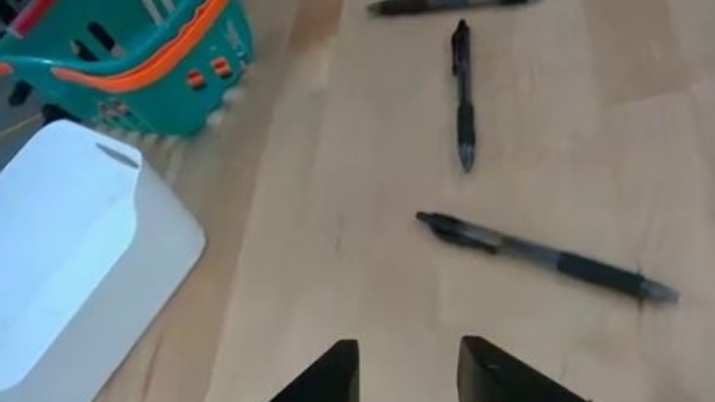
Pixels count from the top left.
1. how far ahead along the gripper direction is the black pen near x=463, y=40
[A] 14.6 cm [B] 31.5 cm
B
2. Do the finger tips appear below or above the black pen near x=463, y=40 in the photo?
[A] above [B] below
B
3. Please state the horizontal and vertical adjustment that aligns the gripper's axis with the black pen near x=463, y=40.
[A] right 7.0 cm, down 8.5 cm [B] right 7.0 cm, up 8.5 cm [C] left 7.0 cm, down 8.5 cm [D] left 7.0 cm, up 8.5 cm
B
